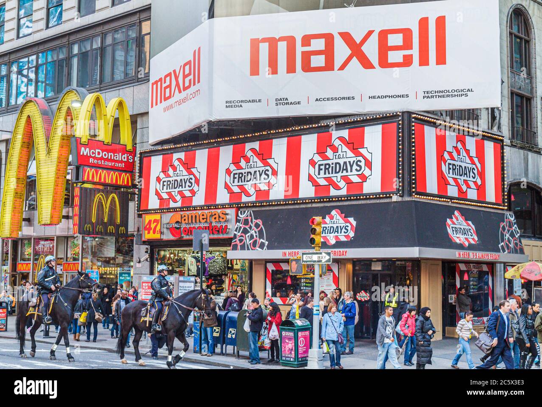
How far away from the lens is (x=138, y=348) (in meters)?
20.3

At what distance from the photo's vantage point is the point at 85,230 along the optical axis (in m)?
29.8

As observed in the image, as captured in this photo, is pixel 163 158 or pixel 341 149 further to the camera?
pixel 163 158

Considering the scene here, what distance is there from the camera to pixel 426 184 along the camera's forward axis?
22.8 m

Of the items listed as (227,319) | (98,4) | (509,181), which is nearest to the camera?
(227,319)

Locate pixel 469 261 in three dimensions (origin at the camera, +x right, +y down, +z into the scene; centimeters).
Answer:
(726, 212, 2465)

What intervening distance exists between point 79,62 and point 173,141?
8574 millimetres

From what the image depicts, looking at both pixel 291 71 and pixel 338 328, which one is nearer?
pixel 338 328

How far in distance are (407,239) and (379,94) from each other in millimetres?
5843

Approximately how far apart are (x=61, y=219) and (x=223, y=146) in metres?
10.2

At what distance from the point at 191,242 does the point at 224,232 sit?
8.28 feet

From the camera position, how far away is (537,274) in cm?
2306

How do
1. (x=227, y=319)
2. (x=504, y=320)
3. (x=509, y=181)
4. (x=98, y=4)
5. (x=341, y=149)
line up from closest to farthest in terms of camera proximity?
(x=504, y=320) → (x=227, y=319) → (x=341, y=149) → (x=509, y=181) → (x=98, y=4)

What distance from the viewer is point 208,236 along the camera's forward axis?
25.3 m

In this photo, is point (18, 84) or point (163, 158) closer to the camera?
point (163, 158)

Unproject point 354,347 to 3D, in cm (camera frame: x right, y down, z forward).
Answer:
(268, 461, 2165)

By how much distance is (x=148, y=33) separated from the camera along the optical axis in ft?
106

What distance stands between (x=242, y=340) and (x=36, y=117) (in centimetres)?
2100

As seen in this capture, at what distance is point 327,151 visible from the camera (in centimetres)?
2443

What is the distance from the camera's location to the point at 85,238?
33.9 m

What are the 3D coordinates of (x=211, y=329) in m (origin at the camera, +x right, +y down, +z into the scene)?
(-1.79, 3.78, 20.26)

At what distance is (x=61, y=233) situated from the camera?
3525cm

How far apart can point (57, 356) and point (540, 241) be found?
71.0 ft
